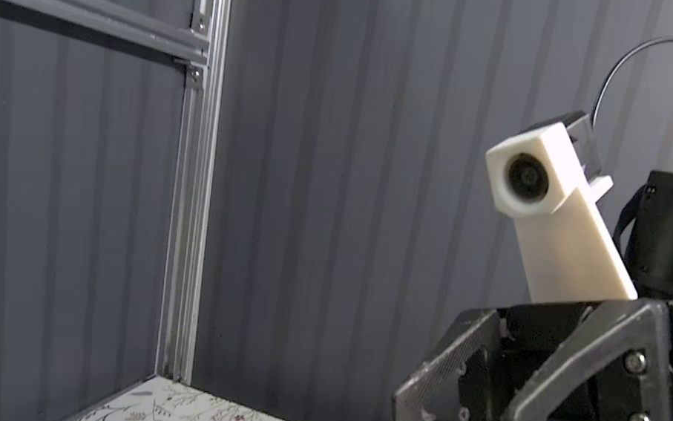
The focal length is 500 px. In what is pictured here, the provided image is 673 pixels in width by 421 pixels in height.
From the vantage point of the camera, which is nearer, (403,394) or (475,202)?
(403,394)

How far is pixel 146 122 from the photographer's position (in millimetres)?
731

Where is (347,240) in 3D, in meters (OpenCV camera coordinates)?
(0.022, 0.042, 0.727)

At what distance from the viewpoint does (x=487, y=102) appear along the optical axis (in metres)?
0.634

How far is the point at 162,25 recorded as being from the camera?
2.281 ft

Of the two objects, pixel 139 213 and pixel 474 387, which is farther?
pixel 139 213

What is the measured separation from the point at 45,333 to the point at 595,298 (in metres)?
0.643

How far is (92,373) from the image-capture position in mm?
728

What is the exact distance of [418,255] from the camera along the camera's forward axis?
684 millimetres

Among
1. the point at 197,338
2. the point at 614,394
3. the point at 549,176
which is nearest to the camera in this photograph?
the point at 614,394

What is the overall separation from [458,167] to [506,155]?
17.89 inches

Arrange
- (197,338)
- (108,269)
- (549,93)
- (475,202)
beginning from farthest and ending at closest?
(197,338)
(108,269)
(475,202)
(549,93)

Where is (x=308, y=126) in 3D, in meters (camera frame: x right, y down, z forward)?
(-0.031, -0.105, 0.739)

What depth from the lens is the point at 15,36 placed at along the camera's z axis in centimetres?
56.7

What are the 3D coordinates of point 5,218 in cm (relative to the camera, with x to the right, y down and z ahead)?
(-32.5, 1.4, 58.9)

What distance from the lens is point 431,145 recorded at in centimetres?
66.7

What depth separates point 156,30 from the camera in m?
0.689

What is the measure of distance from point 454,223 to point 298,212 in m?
0.230

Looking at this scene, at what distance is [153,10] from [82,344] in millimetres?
403

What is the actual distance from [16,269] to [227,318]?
287 mm

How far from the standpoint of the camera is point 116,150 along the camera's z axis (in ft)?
2.287

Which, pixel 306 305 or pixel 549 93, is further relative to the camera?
pixel 306 305
